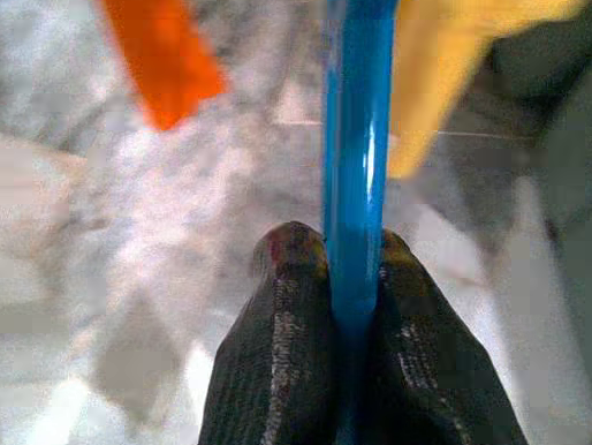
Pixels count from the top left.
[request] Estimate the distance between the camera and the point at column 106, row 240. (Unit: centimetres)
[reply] 83.2 centimeters
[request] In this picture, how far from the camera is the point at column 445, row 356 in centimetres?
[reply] 6.1 centimeters
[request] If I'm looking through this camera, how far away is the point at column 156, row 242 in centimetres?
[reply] 83.0 centimeters
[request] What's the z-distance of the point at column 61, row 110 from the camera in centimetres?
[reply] 90.9 centimeters
